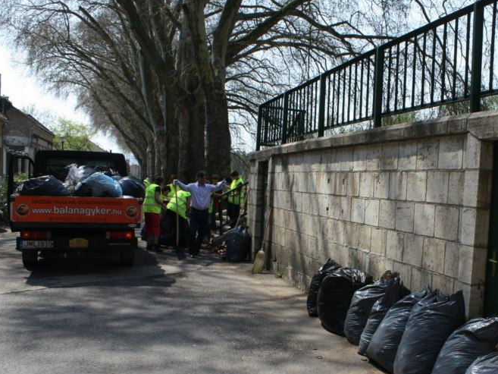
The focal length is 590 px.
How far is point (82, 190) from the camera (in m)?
9.703
